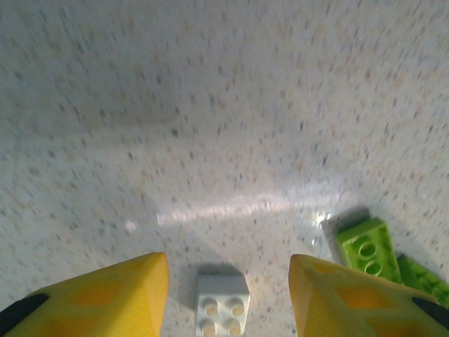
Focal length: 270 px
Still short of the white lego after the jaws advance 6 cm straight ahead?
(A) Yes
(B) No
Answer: B
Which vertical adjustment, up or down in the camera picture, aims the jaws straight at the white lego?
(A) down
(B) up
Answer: A
